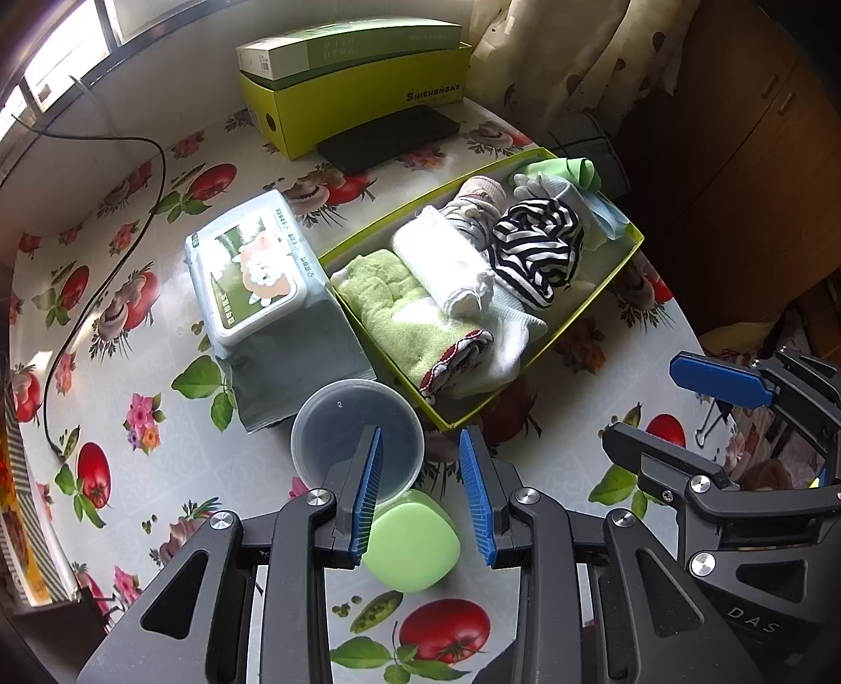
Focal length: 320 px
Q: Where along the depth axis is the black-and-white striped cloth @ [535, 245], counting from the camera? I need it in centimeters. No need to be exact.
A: 22
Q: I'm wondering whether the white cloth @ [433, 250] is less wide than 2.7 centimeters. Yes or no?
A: No
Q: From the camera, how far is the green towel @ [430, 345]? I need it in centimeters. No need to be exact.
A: 18
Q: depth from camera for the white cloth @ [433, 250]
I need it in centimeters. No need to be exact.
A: 21
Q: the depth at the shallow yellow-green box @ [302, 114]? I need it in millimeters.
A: 257
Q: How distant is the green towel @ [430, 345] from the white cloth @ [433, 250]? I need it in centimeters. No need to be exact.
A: 7
